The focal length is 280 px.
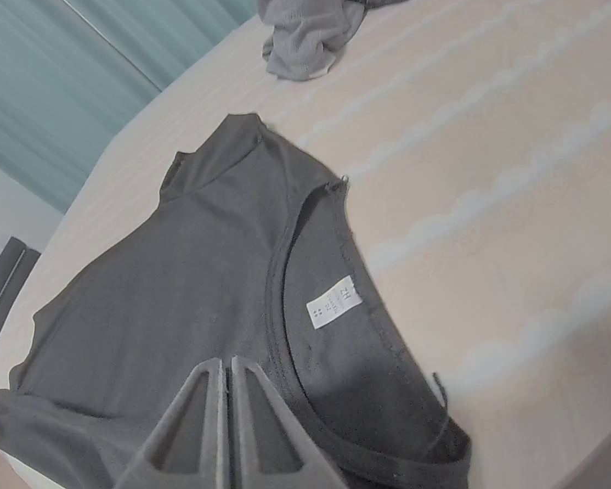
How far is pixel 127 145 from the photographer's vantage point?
0.81 m

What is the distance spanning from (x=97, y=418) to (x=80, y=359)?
0.344ft

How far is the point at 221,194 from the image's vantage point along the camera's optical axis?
0.28 metres

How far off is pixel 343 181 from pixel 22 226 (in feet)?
9.05

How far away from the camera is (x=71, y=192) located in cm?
190.9

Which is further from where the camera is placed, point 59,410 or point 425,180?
point 59,410

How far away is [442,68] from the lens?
8.84 inches

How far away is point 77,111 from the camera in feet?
4.51

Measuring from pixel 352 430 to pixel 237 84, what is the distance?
542 millimetres

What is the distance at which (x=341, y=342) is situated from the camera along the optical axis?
153mm

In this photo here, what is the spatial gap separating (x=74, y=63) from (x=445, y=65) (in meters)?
1.99

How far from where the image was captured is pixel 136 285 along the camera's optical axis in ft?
0.91

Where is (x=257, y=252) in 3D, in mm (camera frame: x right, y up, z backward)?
(-35, -6, -212)

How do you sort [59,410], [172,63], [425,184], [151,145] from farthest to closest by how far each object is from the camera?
[172,63], [151,145], [59,410], [425,184]

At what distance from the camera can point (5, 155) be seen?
4.713 ft

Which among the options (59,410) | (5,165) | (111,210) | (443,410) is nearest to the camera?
(443,410)

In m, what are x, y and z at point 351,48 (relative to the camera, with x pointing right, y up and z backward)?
(0.073, 0.249, -0.329)

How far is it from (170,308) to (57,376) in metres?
0.23

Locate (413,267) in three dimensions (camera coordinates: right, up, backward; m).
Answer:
(0.059, -0.013, -0.159)

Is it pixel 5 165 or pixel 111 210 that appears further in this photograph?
pixel 5 165

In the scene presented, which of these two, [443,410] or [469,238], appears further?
[469,238]

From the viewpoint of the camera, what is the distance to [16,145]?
1412 millimetres

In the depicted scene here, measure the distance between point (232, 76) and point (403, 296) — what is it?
1.866 feet
